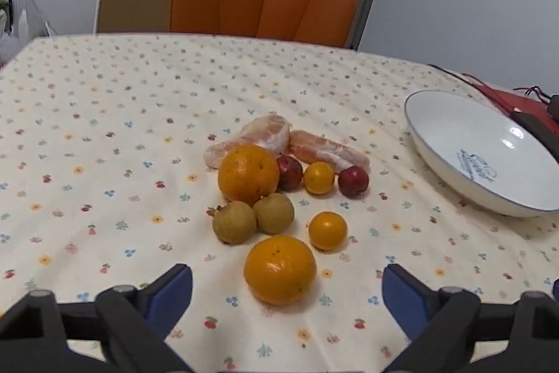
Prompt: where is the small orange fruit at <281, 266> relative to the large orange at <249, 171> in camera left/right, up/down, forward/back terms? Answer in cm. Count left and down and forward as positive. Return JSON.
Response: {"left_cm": -2.2, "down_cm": 5.2, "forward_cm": -5.1}

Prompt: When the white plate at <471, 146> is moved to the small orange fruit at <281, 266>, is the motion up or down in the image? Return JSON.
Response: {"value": "down"}

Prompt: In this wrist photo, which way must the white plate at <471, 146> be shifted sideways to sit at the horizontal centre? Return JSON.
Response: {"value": "left"}

